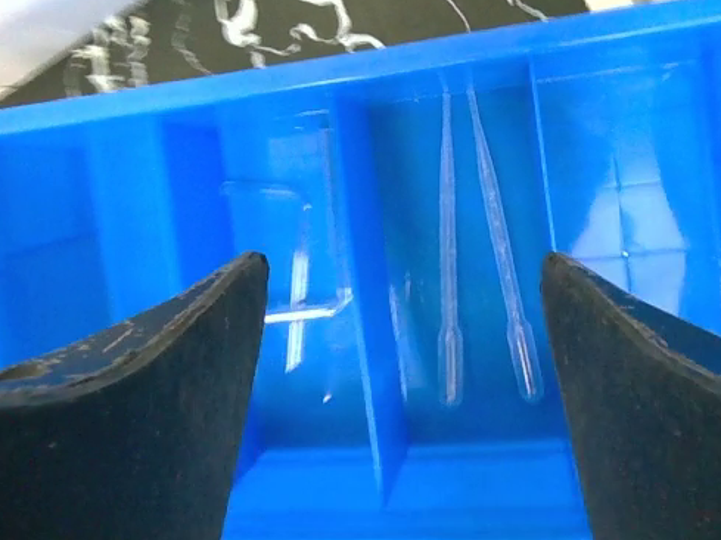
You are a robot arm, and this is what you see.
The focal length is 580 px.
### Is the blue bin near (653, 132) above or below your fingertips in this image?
above

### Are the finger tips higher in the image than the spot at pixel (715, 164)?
no

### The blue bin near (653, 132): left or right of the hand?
right

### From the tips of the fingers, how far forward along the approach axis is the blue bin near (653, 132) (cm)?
11.7 centimeters

